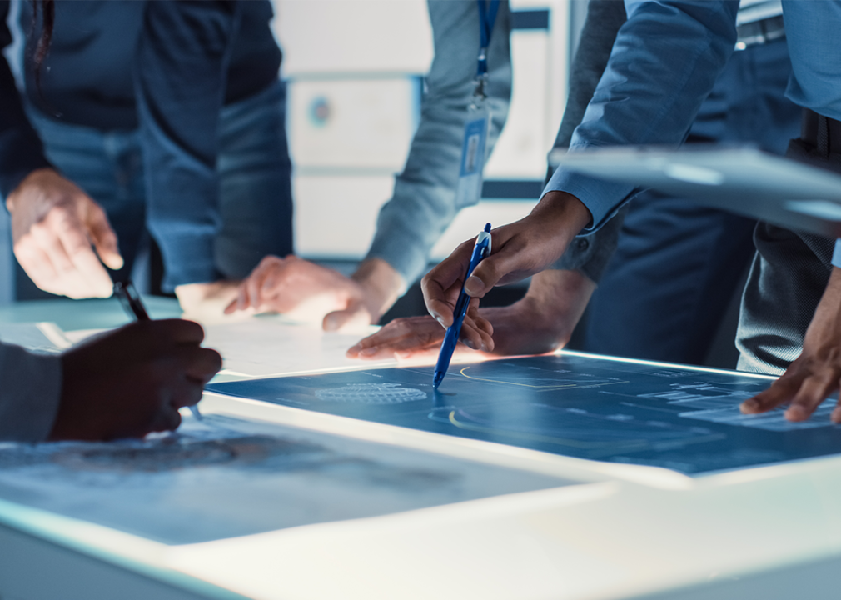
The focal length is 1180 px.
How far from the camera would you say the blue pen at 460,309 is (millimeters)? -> It's about 928 mm away.
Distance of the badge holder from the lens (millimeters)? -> I'd say 1238 mm.
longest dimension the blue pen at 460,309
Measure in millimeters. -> I'd guess 136 mm.
